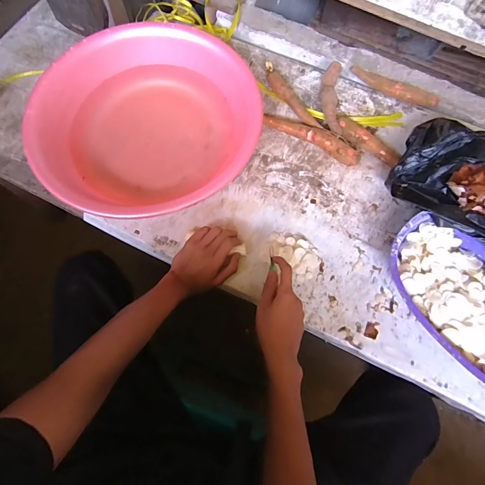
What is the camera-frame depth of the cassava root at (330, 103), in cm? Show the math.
Opposite edges: (333, 61), (333, 132)
Actual size across the line of sight: about 15.8 cm
Apparent size = 132 - 61 = 71 px
Focal length: about 310 px
Depth = focal length * actual size / apparent size = 310 * 15.8 / 71 = 69.0 cm
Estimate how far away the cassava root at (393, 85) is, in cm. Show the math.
Opposite edges: (351, 72), (438, 104)
Actual size across the line of sight: about 20.9 cm
Apparent size = sqrt((438 - 351)^2 + (104 - 72)^2) = 93 px
Depth = focal length * actual size / apparent size = 310 * 20.9 / 93 = 69.7 cm
